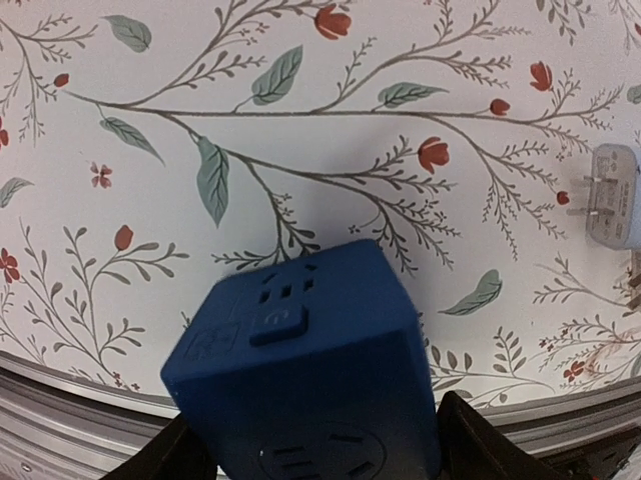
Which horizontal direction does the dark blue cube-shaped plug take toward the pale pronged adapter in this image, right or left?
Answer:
Right
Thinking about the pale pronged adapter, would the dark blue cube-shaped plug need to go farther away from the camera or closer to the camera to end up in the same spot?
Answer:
Farther
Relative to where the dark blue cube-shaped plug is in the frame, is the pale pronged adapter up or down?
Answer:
Up
